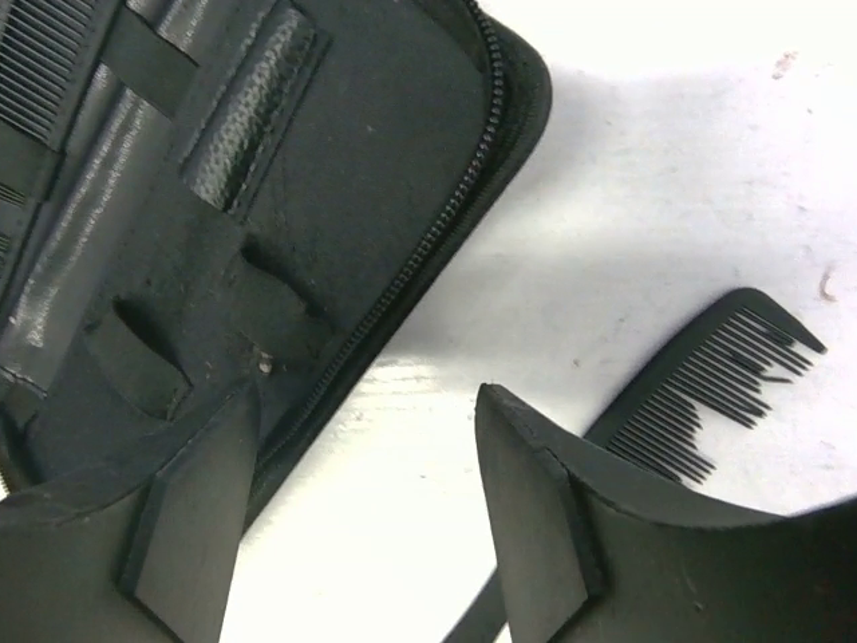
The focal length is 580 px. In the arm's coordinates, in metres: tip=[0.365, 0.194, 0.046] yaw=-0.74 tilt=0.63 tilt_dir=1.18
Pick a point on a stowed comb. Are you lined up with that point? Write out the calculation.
Stowed comb: at (730, 354)
Going straight down, the gripper lands at: (395, 345)
Error right in the picture ≈ 0.095 m
Error up in the picture ≈ 0.006 m
Picture right, in the arm's axes = (cos(yaw), sin(yaw)) = (cos(-0.74), sin(-0.74)) = (0.738, -0.674)
Picture up, in the arm's axes = (-sin(yaw), cos(yaw)) = (0.674, 0.738)
Move = error right × picture right + error up × picture up = 0.095 × (0.738, -0.674) + 0.006 × (0.674, 0.738) = (0.074, -0.060) m
Target = tip + move = (0.365, 0.194) + (0.074, -0.060) = (0.439, 0.134) m
Length of the move = √(0.074² + (-0.060)²) = 0.095 m
Lined up (within 0.02 m)? 0.095 ≥ 0.02, so no
